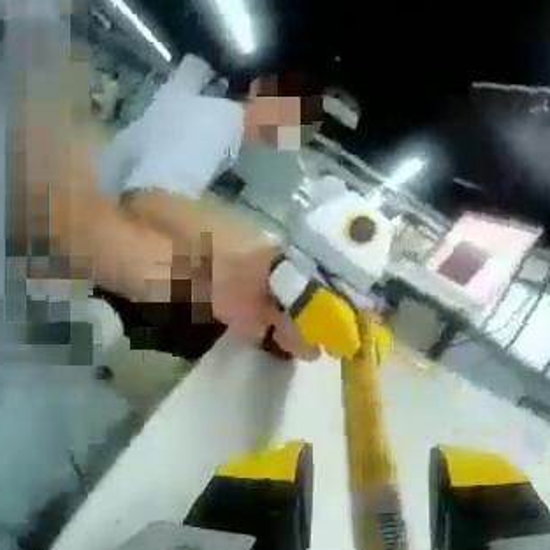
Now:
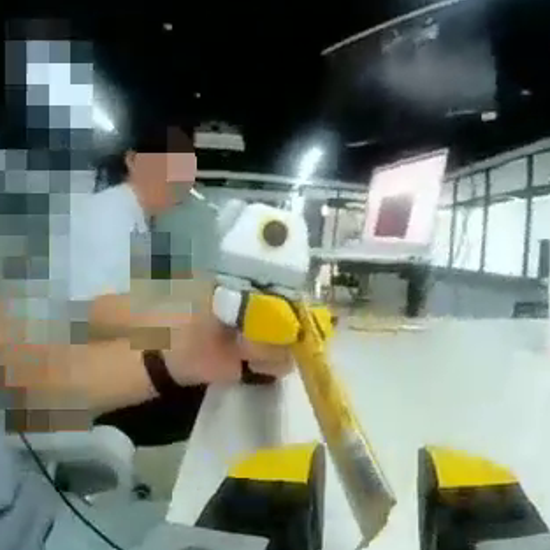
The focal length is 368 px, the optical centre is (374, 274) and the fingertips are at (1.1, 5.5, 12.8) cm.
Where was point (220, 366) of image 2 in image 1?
[247, 316]
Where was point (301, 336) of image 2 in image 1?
[359, 356]
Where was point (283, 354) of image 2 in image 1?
[317, 346]
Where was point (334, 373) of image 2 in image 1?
[381, 406]
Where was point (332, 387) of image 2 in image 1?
[378, 429]
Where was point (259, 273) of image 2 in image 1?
[327, 257]
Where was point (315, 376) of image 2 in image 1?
[361, 408]
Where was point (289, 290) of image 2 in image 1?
[354, 292]
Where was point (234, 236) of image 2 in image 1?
[321, 213]
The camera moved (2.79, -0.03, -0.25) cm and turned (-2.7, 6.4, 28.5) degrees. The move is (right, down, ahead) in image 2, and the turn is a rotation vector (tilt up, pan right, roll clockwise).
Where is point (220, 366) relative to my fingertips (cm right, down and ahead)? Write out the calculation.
Match in image 1: (247, 316)
Lens distortion: too large to triangulate
Estimated depth ≈ 31.1 cm
Right of the camera ≈ -14.2 cm
Down from the camera ≈ 8.5 cm
Offset = (right, down, depth) - fingertips = (-14.2, 8.5, 31.1) - (1.1, 5.5, 12.8) = (-15.3, 3.0, 18.3) cm
Is that point where the fingertips would close? no
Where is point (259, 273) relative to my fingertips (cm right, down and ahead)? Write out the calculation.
Match in image 1: (327, 257)
Lens distortion: too large to triangulate
Estimated depth ≈ 30.7 cm
Right of the camera ≈ -10.0 cm
Down from the camera ≈ -0.1 cm
Offset = (right, down, depth) - fingertips = (-10.0, -0.1, 30.7) - (1.1, 5.5, 12.8) = (-11.1, -5.6, 17.9) cm
Is that point where the fingertips would close? no
